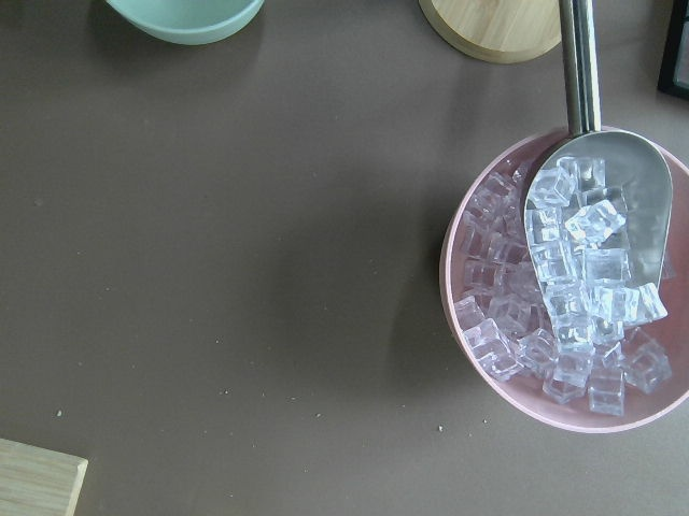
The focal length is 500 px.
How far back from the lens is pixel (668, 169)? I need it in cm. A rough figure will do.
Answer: Roughly 32cm.
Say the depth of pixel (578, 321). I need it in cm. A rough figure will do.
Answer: 33cm.
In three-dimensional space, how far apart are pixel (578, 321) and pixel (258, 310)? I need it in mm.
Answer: I get 231mm.
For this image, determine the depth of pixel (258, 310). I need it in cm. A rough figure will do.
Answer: 39cm.
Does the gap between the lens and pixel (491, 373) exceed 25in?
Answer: no
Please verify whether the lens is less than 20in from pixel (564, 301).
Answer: yes
